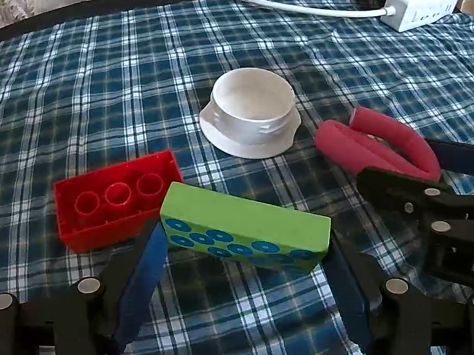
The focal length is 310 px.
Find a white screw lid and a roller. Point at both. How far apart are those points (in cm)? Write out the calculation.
White screw lid: pixel (251, 123), depth ≈ 17.3 cm
Roller: pixel (372, 143), depth ≈ 17.1 cm
Difference across the image ≈ 7.1 cm
Depth difference = 17.3 - 17.1 = 0.2 cm
Straight-line distance = √(difference across the image² + depth difference²) = √(7.1² + 0.2²) = 7.1 cm
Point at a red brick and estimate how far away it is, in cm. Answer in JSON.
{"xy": [116, 198], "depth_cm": 14.0}
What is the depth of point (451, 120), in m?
0.225
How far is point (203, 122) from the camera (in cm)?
19.6
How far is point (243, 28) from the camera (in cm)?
28.2
